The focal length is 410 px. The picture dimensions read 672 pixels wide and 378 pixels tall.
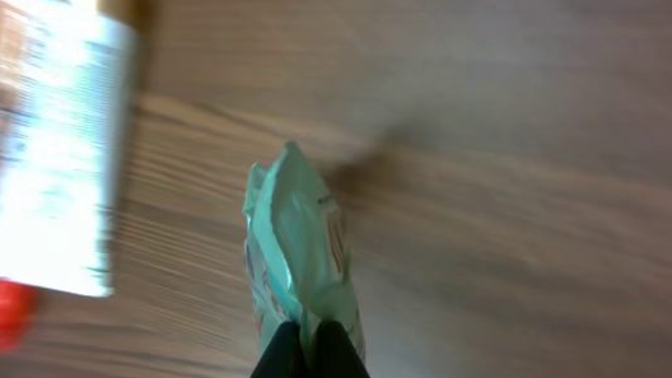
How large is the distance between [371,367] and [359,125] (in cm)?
14.8

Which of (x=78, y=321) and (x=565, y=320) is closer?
(x=565, y=320)

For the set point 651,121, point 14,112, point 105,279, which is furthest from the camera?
point 105,279

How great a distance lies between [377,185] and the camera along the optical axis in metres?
0.24

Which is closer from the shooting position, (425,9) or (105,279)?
(425,9)

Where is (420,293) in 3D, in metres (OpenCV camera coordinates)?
(0.049, 0.061, 0.245)

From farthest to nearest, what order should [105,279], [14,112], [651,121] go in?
[105,279]
[14,112]
[651,121]

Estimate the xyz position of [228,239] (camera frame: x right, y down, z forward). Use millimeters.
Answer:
(-70, 33, 263)

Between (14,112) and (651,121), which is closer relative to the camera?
(651,121)

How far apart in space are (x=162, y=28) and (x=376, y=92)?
0.462ft

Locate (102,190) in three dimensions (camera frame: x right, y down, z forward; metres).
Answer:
(-0.150, 0.001, 0.254)

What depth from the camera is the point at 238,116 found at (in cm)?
25.1

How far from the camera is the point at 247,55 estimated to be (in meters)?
0.25

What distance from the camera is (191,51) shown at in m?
0.25

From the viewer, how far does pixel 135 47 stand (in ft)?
0.83

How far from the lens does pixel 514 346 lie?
0.784 feet

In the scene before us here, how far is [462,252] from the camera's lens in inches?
9.36

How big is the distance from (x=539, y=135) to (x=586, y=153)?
0.081 ft

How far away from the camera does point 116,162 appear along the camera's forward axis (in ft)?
0.85

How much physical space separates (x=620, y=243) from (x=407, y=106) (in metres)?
0.13

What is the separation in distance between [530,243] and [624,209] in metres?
0.05

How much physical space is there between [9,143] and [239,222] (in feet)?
0.49

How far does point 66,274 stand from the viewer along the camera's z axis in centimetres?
27.1
